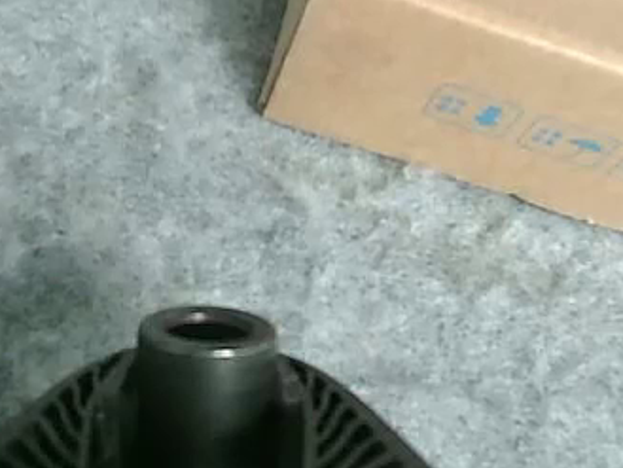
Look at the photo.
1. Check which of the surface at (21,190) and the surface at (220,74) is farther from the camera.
The surface at (220,74)
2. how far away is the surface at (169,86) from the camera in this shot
~0.204m
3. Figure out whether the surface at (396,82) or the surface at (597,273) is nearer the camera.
The surface at (396,82)
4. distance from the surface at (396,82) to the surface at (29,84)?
~0.084m
